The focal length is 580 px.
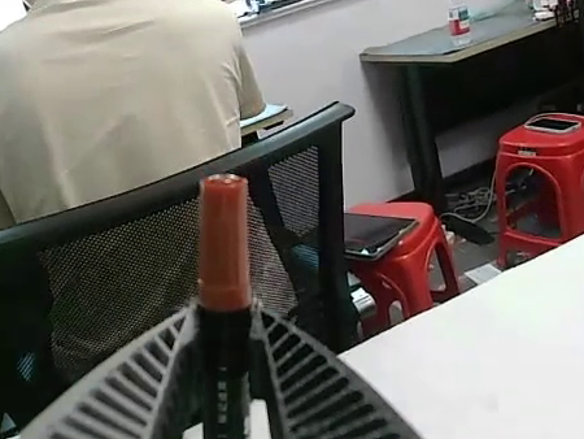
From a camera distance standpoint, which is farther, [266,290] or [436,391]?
[266,290]

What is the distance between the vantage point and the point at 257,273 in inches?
28.18

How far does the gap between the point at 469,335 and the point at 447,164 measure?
1961mm

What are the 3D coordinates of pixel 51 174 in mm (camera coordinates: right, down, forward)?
(-328, -61, 775)

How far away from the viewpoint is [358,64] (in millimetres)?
2350

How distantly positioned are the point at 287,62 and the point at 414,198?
2.493 feet

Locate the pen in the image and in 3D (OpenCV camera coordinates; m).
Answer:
[225, 244], at (-0.013, 0.005, 0.117)

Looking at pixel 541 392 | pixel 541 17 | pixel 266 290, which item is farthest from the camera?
pixel 541 17

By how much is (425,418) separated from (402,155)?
2149 millimetres

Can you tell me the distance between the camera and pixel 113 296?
62.6 centimetres

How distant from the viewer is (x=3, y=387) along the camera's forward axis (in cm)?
64.7

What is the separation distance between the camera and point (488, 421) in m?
0.419

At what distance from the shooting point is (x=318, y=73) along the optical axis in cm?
229.9

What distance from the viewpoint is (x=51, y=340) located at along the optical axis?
0.634 m

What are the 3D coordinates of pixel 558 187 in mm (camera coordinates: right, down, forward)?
(760, -92, 1746)

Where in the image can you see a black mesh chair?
(157, 272)

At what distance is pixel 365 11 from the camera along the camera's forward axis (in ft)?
7.588

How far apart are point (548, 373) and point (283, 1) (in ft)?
6.602

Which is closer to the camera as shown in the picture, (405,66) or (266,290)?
(266,290)
